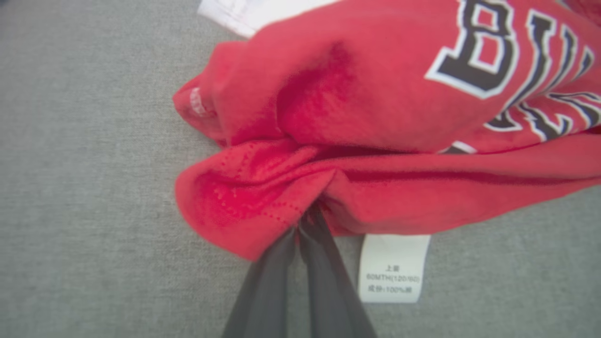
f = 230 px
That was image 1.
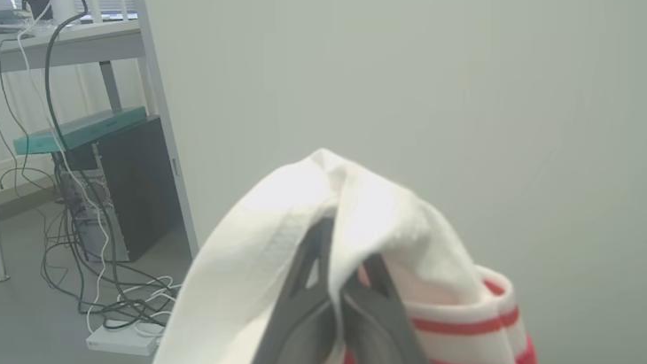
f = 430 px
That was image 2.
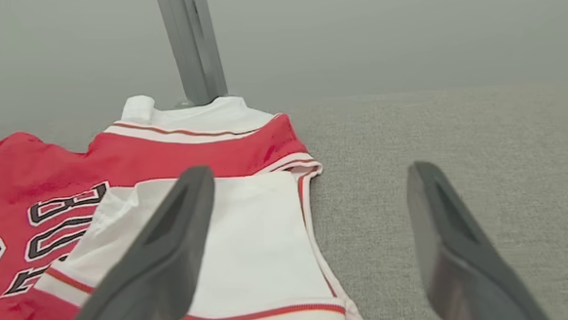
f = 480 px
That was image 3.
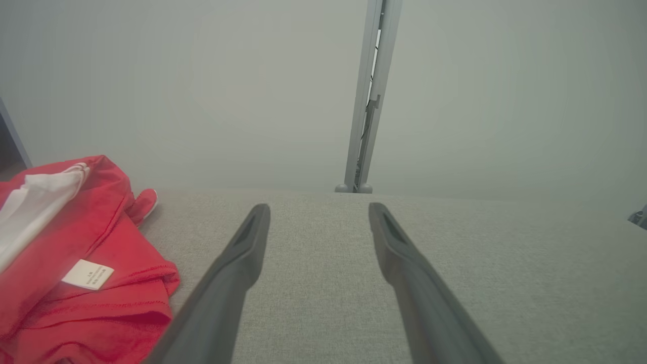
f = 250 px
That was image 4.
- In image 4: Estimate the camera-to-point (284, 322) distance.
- It's 22.7 cm away.
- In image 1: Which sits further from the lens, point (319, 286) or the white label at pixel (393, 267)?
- The farther one is the white label at pixel (393, 267).
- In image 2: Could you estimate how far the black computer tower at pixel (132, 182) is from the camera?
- 168.9 cm or so.
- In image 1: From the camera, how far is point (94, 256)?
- It's roughly 9.3 cm from the lens.
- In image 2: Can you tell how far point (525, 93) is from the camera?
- The camera is 53.9 cm from point (525, 93).
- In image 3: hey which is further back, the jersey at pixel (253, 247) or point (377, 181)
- Point (377, 181) is farther.
